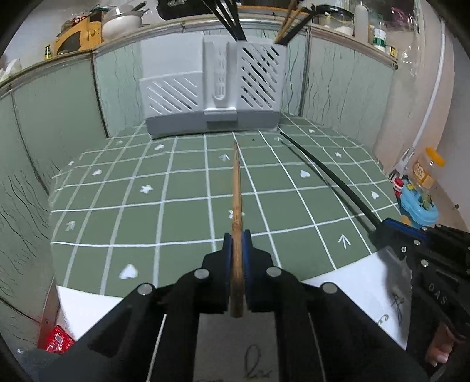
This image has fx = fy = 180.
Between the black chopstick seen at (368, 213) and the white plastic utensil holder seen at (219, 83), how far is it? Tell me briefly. 10.8in
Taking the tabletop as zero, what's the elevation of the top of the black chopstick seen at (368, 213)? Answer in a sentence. It reaches 0.8in.
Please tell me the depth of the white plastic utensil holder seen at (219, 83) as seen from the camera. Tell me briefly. Somewhere near 9.8in.
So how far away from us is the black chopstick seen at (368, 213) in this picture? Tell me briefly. Roughly 5.8in from the viewpoint.
